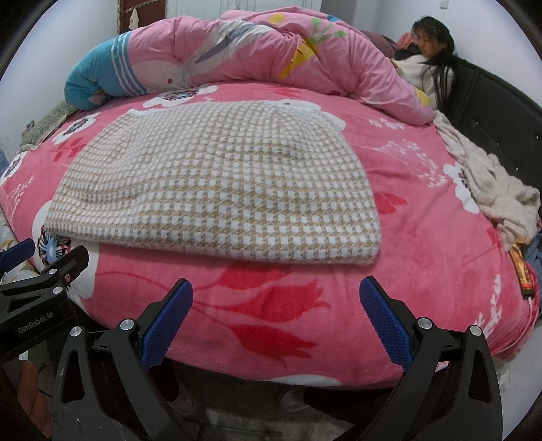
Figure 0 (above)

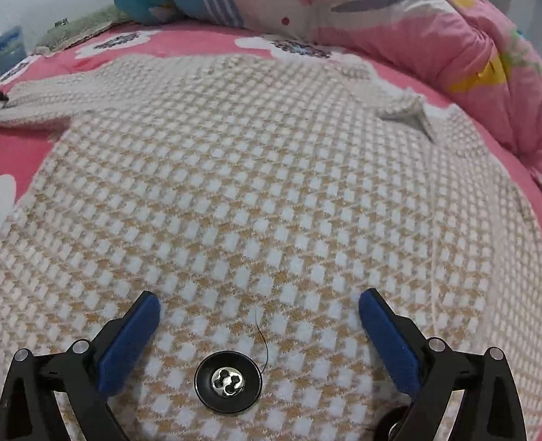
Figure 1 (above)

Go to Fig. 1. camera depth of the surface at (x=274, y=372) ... 93 millimetres
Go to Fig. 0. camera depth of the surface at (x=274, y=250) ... 189 millimetres
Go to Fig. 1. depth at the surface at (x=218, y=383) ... 85 millimetres
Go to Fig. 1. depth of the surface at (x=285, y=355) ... 97 millimetres
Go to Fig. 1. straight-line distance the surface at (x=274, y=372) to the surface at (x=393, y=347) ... 51 millimetres
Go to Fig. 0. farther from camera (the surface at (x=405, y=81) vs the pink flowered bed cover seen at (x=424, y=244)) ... the surface at (x=405, y=81)
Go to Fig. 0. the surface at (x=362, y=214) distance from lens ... 219 millimetres
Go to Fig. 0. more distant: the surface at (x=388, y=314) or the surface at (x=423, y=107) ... the surface at (x=423, y=107)
